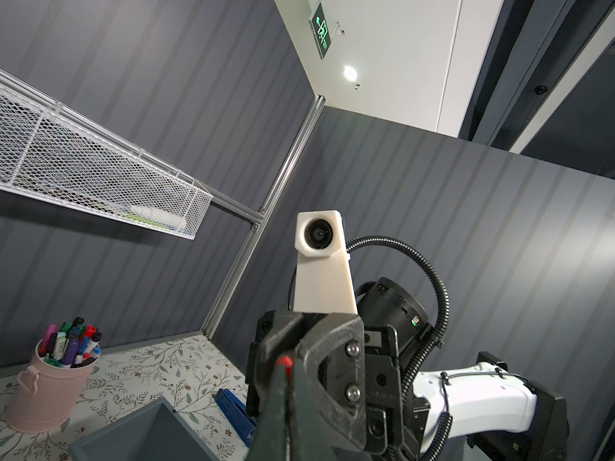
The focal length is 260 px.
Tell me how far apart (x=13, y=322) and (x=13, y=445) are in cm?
19.8

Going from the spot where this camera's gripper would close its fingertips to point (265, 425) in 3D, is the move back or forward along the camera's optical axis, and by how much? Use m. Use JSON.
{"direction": "back", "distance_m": 0.029}

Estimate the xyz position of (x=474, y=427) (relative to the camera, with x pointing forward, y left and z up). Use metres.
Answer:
(0.297, -0.178, -0.199)

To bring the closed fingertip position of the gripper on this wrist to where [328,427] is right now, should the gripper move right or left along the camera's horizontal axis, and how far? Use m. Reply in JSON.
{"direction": "right", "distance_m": 0.017}

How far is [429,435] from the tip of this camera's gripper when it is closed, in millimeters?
254

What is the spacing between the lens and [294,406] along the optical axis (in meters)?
0.074

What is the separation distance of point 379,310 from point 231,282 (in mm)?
817

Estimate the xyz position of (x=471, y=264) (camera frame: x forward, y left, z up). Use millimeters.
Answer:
(765, -448, -89)

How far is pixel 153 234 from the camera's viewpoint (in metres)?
0.625

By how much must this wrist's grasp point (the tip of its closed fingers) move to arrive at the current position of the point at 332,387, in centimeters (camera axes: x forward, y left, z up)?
(4.2, -2.1, -2.6)

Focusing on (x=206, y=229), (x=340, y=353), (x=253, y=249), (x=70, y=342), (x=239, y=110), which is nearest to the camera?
(x=340, y=353)

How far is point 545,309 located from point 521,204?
254 mm

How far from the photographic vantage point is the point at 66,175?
0.351m

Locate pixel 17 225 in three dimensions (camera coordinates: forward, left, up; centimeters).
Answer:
(39.8, 49.9, 0.8)

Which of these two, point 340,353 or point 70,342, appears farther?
point 70,342

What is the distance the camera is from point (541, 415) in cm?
32.3

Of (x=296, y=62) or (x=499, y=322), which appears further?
(x=296, y=62)

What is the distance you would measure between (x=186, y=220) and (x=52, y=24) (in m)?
0.355

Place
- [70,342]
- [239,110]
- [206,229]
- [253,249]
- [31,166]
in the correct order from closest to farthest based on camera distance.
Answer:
[31,166], [70,342], [239,110], [206,229], [253,249]

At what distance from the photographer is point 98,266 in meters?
0.537

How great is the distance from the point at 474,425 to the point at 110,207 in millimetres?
585

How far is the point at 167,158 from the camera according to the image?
0.572m

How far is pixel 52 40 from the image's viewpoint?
1.139 ft

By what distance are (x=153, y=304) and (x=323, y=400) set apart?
2.526 feet

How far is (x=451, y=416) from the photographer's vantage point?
0.279m

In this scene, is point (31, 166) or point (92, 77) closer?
point (31, 166)

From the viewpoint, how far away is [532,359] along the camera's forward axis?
2.274ft
